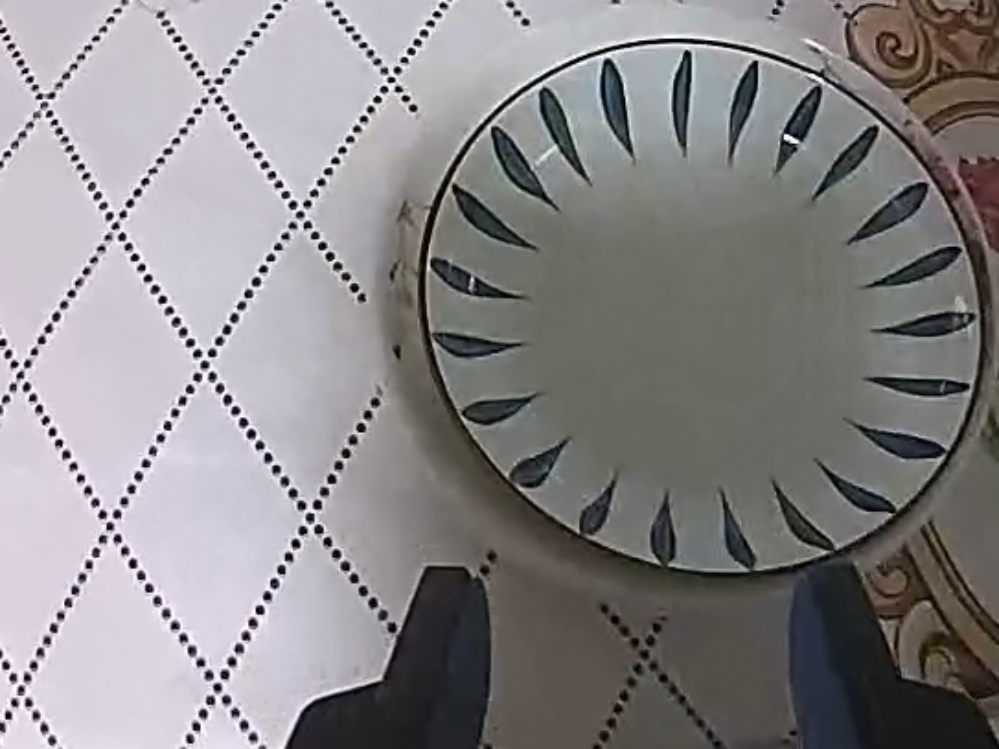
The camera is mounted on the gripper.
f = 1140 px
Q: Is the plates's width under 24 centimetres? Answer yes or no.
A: yes
